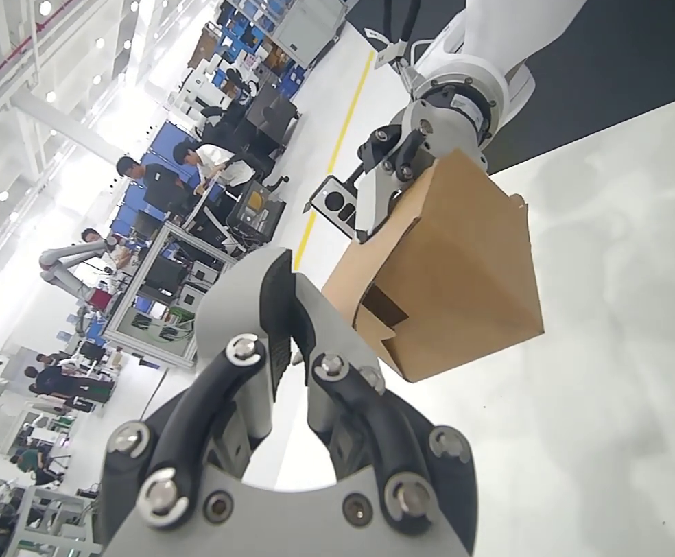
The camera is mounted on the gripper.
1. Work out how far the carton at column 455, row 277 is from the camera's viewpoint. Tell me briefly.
About 0.16 meters from the camera.
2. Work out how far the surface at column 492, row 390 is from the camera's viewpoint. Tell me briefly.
About 0.38 meters from the camera.
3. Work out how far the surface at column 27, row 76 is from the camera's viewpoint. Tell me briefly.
About 3.87 meters from the camera.
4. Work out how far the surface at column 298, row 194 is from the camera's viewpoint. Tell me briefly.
About 3.10 meters from the camera.
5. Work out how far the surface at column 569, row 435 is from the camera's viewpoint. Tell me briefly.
About 0.31 meters from the camera.
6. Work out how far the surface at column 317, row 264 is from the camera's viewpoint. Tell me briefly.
About 2.22 meters from the camera.
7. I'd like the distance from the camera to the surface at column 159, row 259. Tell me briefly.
About 3.38 meters from the camera.
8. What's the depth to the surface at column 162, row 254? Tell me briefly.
Close to 3.57 meters.
